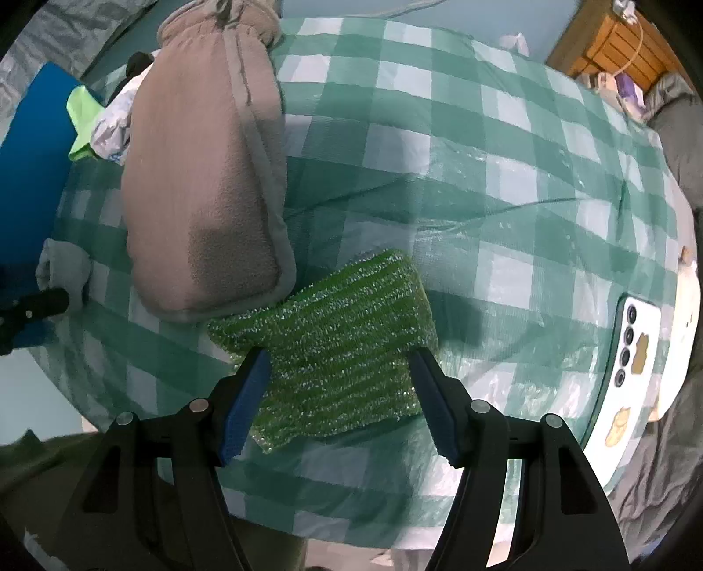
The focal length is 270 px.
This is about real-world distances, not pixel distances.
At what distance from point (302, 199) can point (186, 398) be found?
0.136 m

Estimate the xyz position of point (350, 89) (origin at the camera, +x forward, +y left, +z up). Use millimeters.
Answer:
(135, -6, 119)

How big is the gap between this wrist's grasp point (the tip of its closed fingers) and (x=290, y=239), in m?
0.065

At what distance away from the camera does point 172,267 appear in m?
0.113

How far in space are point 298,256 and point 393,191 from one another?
2.28 inches

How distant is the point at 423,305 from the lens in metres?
0.116

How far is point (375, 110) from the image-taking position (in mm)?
133

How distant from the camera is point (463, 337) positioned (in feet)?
0.402

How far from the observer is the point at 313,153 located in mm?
135

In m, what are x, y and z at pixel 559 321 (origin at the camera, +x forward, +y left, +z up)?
(0.115, -0.124, -0.021)

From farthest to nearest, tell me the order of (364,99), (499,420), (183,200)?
(364,99) → (183,200) → (499,420)

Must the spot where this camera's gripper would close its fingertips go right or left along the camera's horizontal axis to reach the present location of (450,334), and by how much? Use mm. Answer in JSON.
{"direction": "right", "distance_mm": 53}

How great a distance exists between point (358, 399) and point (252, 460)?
0.260ft

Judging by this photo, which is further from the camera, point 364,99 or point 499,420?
point 364,99

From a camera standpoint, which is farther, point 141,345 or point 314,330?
point 141,345

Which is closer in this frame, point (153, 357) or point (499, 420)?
point (499, 420)

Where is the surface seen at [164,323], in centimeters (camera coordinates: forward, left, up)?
(13.9, 10.7, -2.4)

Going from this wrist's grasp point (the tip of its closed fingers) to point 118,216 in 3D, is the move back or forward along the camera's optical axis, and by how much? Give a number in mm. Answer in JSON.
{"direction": "forward", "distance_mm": 20}

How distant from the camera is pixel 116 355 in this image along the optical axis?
0.143 meters

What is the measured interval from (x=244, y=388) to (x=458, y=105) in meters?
0.184

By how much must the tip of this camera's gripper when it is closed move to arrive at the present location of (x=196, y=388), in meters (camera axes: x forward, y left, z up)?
(0.006, 0.086, -0.025)

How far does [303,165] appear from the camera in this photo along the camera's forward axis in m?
0.135

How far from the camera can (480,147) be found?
0.125 metres

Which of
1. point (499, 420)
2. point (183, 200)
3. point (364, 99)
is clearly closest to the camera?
point (499, 420)

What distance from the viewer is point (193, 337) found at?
0.449 ft

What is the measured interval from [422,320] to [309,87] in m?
0.153

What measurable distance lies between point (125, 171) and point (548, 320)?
0.254 metres
